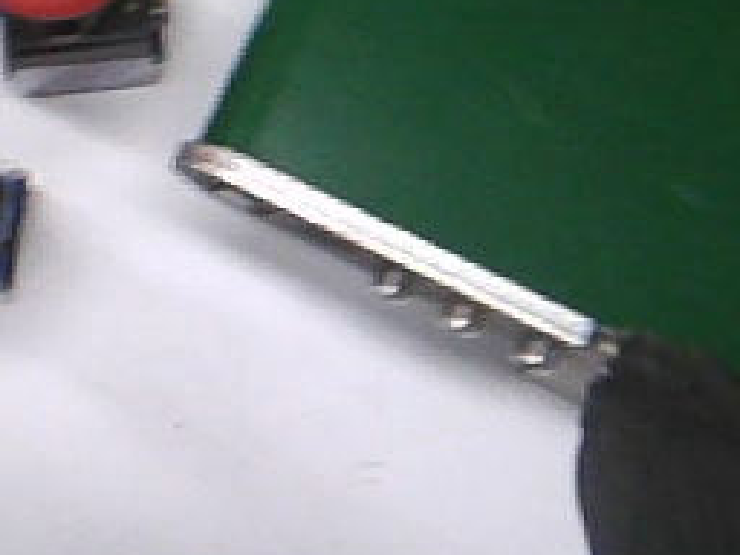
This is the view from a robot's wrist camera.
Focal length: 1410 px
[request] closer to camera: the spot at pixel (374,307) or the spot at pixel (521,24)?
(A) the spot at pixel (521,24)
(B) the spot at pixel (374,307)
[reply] (A) the spot at pixel (521,24)
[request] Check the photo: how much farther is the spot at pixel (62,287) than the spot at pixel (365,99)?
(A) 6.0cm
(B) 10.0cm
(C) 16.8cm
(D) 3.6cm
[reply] (A) 6.0cm
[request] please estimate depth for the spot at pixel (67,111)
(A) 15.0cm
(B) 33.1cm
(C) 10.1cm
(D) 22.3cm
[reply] (B) 33.1cm
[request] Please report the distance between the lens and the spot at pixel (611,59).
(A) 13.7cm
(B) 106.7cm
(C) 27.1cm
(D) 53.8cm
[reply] (C) 27.1cm
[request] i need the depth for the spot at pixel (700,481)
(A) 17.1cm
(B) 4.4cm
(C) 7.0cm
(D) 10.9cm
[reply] (D) 10.9cm
